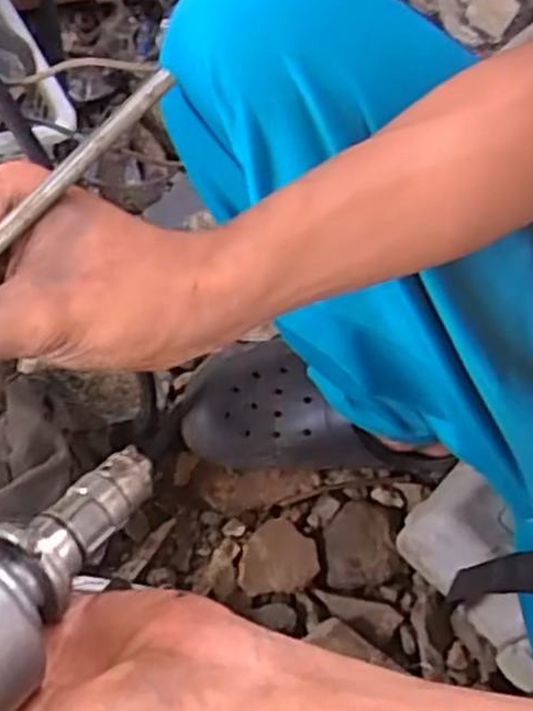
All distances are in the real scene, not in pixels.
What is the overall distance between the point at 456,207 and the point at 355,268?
5.6cm

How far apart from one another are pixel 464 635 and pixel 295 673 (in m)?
0.468

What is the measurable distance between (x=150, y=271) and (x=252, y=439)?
44.7 cm

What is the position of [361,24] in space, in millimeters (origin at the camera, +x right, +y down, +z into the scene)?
(49, -170, 397)

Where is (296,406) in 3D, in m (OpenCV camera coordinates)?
(0.025, 0.043, 0.697)

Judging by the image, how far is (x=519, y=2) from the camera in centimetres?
94.1

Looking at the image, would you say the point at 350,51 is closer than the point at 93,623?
No

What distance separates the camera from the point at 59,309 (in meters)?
0.243

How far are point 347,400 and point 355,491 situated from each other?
0.140 m

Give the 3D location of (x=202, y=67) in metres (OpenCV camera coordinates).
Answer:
(-0.032, -0.145, 0.385)

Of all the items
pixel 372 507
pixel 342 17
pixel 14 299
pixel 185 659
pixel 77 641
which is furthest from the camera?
pixel 372 507

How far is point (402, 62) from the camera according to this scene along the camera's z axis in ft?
1.335

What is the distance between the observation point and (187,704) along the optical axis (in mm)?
256

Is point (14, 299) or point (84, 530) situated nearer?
point (14, 299)

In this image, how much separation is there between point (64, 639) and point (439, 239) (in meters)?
0.225

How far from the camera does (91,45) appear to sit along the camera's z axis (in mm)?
891

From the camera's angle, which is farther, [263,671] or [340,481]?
[340,481]

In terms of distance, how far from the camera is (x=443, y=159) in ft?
1.107

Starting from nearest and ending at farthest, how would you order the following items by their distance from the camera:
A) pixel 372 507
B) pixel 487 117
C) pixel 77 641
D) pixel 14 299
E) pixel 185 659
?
pixel 14 299, pixel 185 659, pixel 77 641, pixel 487 117, pixel 372 507

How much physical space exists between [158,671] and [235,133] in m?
0.242

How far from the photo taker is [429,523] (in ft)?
2.076

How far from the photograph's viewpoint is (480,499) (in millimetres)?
623

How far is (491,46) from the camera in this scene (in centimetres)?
95.6
